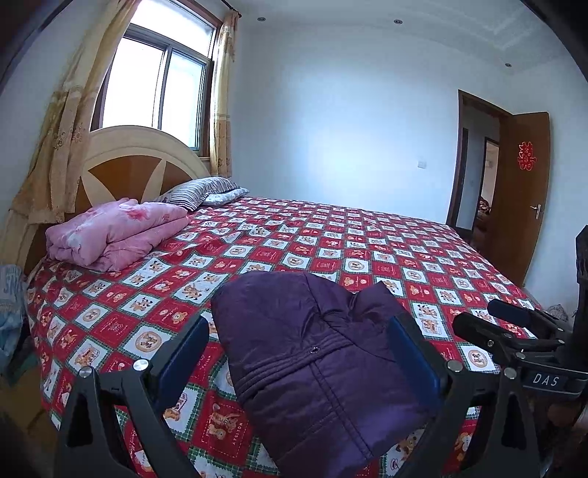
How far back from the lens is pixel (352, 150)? 2.15 m.
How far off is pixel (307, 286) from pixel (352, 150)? 2.20 m.
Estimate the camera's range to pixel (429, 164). 2.03 m.
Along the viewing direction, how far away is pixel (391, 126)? 1.96 m.
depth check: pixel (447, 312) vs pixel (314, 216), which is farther Pixel (314, 216).
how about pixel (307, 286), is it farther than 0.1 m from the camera Yes.
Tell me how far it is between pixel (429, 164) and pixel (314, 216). 1.75 m.
